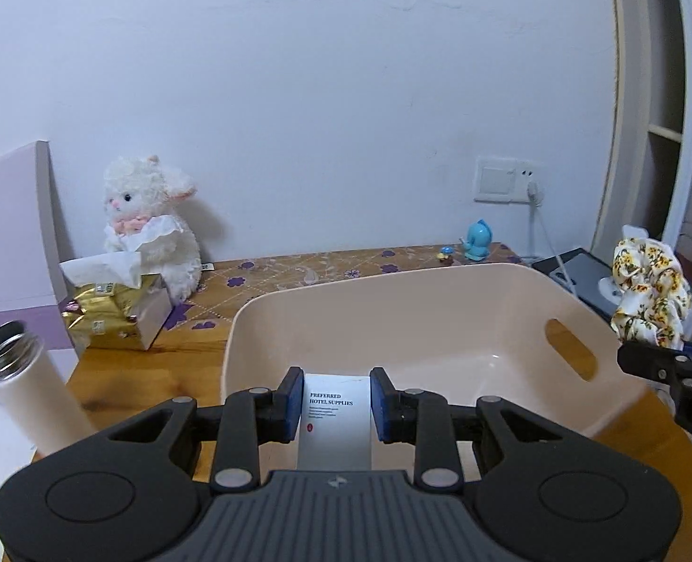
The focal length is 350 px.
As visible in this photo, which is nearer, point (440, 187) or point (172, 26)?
point (172, 26)

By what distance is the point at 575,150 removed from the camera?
0.620 m

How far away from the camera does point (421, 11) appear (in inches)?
17.79

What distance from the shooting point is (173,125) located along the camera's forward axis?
0.482 metres

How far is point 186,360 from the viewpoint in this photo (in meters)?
0.388

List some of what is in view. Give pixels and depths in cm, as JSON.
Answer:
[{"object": "beige bin", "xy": [431, 314], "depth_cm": 34.4}]

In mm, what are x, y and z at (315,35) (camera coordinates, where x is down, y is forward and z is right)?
(-387, 454, -45)

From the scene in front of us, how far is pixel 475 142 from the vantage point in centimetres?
58.5

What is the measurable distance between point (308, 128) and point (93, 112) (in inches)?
15.02

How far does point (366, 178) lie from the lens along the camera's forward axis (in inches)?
23.23

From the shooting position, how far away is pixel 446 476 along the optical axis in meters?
0.060

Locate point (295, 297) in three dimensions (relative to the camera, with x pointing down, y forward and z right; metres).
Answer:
(0.014, 0.297, -0.043)

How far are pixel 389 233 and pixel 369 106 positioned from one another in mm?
235

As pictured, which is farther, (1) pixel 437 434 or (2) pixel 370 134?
(2) pixel 370 134

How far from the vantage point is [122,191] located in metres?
0.417

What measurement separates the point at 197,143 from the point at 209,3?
24.4 centimetres

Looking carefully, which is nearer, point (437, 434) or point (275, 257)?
point (437, 434)

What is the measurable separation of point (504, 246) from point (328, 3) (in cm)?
56.2
